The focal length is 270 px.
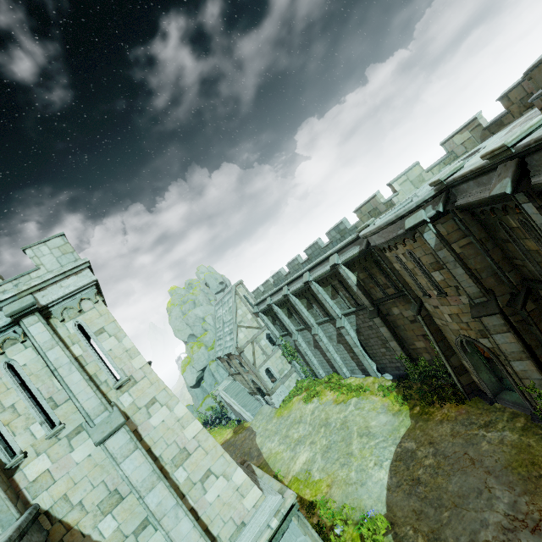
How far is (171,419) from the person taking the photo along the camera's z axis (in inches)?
352

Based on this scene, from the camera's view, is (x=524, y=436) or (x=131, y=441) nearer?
(x=131, y=441)

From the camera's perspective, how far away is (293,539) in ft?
28.8

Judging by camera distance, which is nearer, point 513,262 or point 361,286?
point 513,262

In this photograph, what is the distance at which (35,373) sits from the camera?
804 cm

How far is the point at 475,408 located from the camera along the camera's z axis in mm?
13719

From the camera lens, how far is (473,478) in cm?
1093

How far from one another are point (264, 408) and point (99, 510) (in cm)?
2553

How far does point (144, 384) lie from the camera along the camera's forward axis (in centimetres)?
908

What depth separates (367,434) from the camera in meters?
16.5

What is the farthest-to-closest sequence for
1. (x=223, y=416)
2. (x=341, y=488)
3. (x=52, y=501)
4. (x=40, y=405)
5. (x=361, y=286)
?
1. (x=223, y=416)
2. (x=361, y=286)
3. (x=341, y=488)
4. (x=40, y=405)
5. (x=52, y=501)

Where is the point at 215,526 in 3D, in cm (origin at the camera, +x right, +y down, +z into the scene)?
(-169, 777, 825)

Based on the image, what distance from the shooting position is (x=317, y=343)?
2614 centimetres

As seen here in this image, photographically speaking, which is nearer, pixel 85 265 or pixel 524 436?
pixel 85 265

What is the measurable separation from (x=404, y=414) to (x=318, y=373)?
11.7m

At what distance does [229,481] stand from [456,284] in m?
11.4

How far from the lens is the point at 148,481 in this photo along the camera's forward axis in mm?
7730

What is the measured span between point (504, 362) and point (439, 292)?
3.74 meters

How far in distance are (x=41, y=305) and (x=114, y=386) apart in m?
3.41

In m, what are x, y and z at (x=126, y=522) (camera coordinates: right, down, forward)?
(-4.04, 7.04, 7.57)

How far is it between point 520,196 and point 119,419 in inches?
485

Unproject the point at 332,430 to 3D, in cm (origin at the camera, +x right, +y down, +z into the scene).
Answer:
(428, 1112, 1888)

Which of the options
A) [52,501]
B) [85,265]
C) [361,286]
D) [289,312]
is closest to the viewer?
[52,501]
